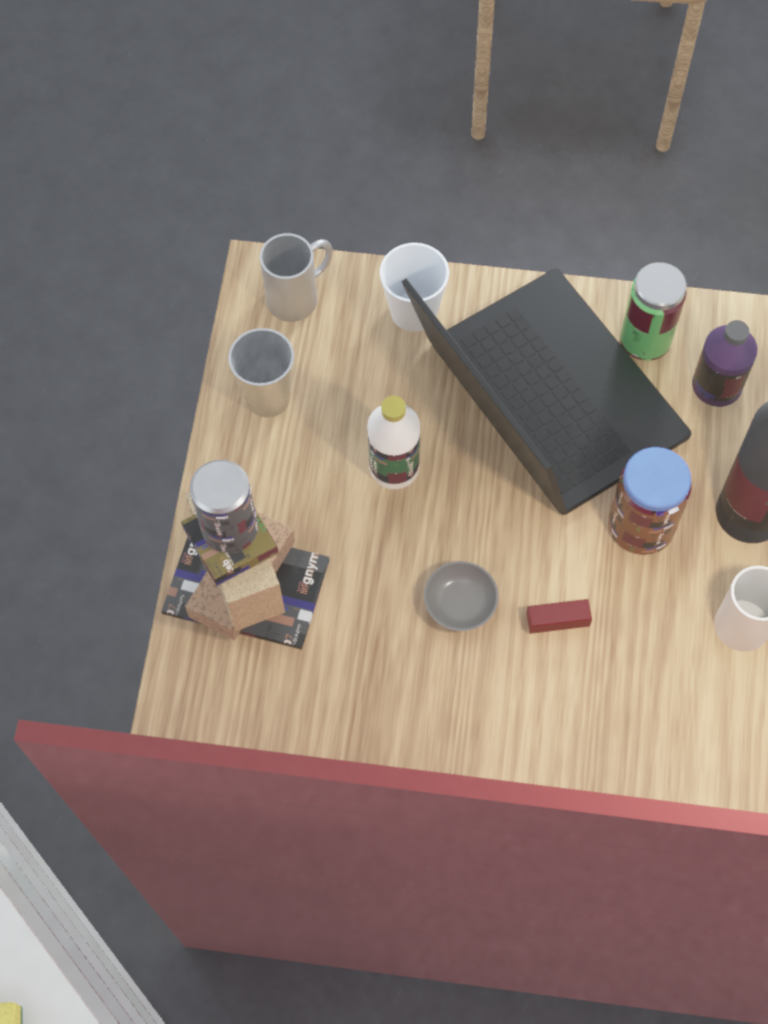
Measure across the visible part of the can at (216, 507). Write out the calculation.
Actual span: about 6.3 cm
Endpoints: (196, 512), (252, 500)
Span in the image = sqrt((252 - 196)^2 + (512 - 500)^2) = 57 px
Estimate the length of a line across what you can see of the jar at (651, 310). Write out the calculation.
Actual span: about 6.8 cm
Endpoints: (627, 304), (678, 318)
Span in the image = sqrt((678 - 627)^2 + (318 - 304)^2) = 53 px
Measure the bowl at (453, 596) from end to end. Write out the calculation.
Actual span: about 9.3 cm
Endpoints: (424, 596), (498, 596)
Span in the image = 498 - 424 = 74 px
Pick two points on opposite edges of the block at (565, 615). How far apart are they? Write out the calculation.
Actual span: about 8.0 cm
Endpoints: (527, 620), (590, 612)
Span in the image = sqrt((590 - 527)^2 + (620 - 612)^2) = 64 px
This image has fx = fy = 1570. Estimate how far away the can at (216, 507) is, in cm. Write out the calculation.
Depth = focal length * actual span / span in the image = 1570 * 6.3 / 57 = 173.5 cm
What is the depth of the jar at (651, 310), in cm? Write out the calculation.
Depth = focal length * actual span / span in the image = 1570 * 6.8 / 53 = 201.4 cm
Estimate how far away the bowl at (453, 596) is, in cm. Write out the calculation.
Depth = focal length * actual span / span in the image = 1570 * 9.3 / 74 = 197.3 cm
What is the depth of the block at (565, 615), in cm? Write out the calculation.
Depth = focal length * actual span / span in the image = 1570 * 8.0 / 64 = 196.2 cm
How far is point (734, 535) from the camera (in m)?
2.011
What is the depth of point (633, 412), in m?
2.081
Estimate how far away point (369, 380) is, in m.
2.120
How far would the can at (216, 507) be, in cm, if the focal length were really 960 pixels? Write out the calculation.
Depth = focal length * actual span / span in the image = 960 * 6.3 / 57 = 106.1 cm
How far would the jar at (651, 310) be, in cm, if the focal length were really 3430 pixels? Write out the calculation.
Depth = focal length * actual span / span in the image = 3430 * 6.8 / 53 = 440.1 cm
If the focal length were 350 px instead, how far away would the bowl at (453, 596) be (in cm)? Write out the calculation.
Depth = focal length * actual span / span in the image = 350 * 9.3 / 74 = 44.0 cm
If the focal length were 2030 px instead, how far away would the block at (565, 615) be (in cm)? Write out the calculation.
Depth = focal length * actual span / span in the image = 2030 * 8.0 / 64 = 253.8 cm
